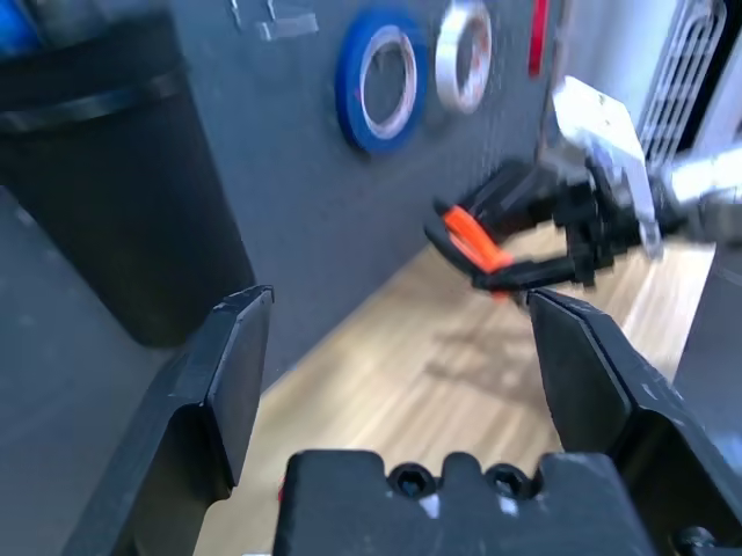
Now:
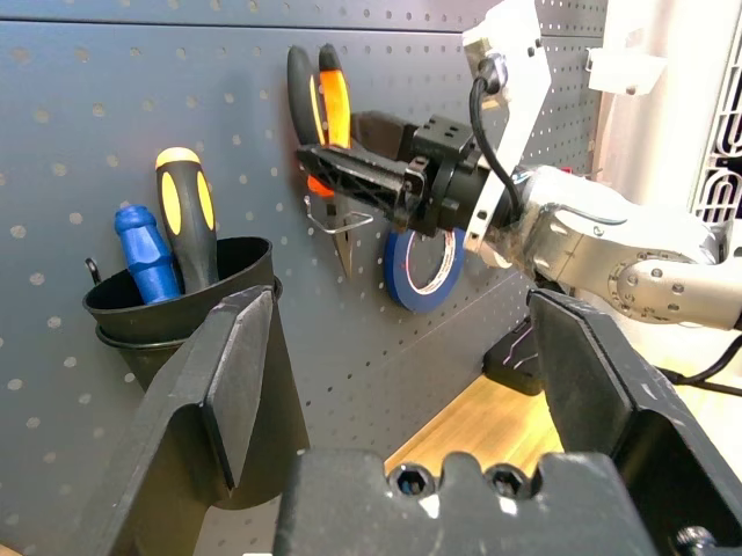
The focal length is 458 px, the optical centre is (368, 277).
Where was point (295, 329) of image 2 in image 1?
[231, 166]
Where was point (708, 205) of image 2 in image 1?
[684, 53]
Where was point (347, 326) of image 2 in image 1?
[294, 167]
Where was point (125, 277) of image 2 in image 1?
out of view
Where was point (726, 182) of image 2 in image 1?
[706, 22]
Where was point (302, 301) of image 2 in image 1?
[236, 132]
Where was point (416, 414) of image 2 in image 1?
[376, 272]
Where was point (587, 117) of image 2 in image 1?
out of view
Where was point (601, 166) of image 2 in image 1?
[577, 3]
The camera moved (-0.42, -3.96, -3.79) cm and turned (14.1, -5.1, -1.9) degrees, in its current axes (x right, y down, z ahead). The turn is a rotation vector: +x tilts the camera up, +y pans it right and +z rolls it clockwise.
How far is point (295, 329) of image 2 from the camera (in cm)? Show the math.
Same point in image 1: (231, 166)
Lens distortion: small
Without the rotation = (231, 166) rotated by (-14.1, 5.1, 1.9) degrees = (280, 278)
Parallax in y = 278 - 329 = -51 px
Pixels from centre = 278 - 277 = 1 px
Depth = (focal length * move down - pixels from centre * move ahead) / parallax = (458 * (-3.96) - 1 * (-3.79)) / (-51) = (-1813.68 - (-3.79)) / (-51) = -1809.89 / (-51) = 35.5 cm
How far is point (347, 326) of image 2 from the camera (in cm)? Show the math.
Same point in image 1: (294, 167)
Lens distortion: small
Without the rotation = (294, 167) rotated by (-14.1, 5.1, 1.9) degrees = (339, 281)
Parallax in y = 281 - 326 = -45 px
Pixels from centre = 281 - 277 = 4 px
Depth = (focal length * move down - pixels from centre * move ahead) / parallax = (458 * (-3.96) - 4 * (-3.79)) / (-45) = (-1813.68 - (-15.16)) / (-45) = -1798.52 / (-45) = 40.0 cm
